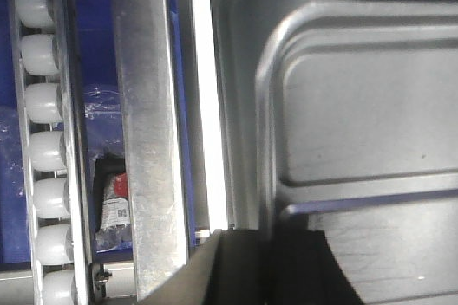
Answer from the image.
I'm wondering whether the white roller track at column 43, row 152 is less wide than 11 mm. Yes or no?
No.
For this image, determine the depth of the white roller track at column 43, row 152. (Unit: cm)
32.7 cm.
